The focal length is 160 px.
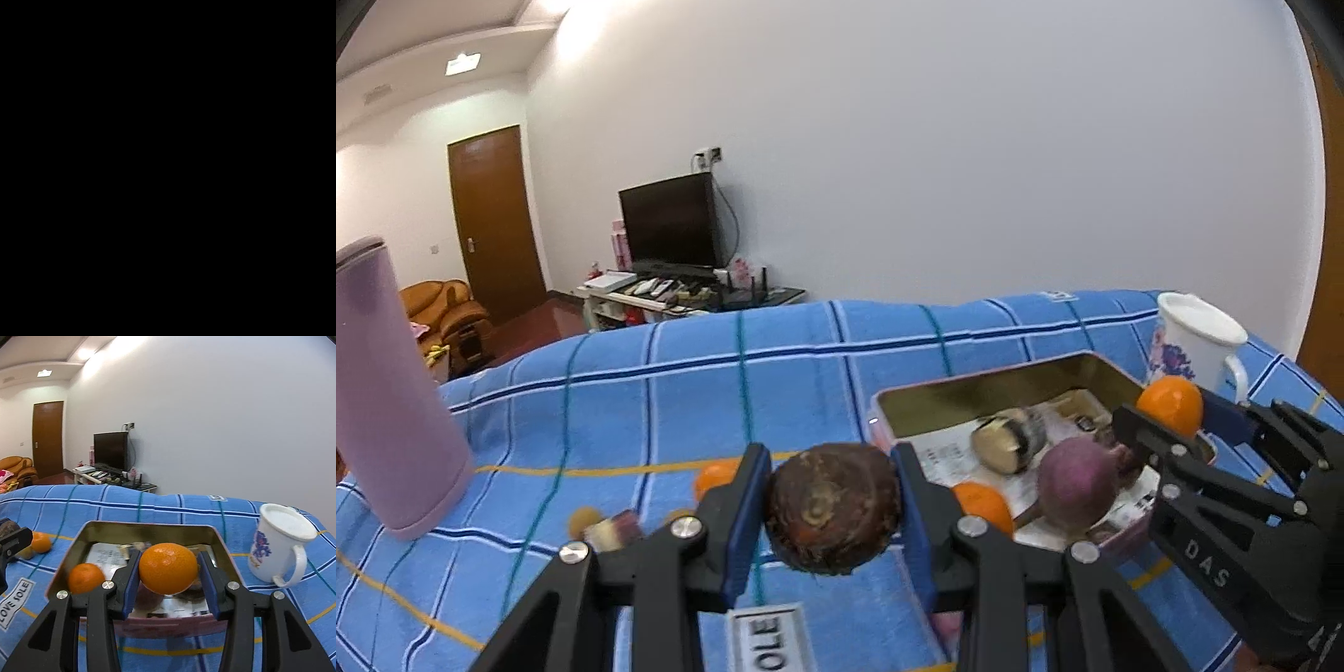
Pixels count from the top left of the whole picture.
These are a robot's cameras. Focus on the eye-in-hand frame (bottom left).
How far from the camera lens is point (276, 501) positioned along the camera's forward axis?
919mm

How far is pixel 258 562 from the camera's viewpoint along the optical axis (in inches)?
7.64

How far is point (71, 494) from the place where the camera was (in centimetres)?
29.6

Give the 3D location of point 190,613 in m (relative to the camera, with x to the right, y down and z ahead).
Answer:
(0.025, 0.122, 0.145)

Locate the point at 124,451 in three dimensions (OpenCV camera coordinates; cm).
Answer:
(-46.9, -58.6, 163.0)

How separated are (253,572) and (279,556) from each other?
0.058 m

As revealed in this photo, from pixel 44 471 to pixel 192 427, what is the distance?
407.7 centimetres

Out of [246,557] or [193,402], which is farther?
[193,402]

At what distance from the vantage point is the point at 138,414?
153.9 centimetres

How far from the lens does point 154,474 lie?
1612 mm

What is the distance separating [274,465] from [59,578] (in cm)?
117.5

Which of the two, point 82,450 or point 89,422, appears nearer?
point 89,422

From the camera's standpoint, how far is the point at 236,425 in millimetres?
970

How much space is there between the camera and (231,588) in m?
0.068

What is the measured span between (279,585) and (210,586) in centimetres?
16.8

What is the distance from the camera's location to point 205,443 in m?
1.174

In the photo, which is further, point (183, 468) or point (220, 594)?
point (183, 468)
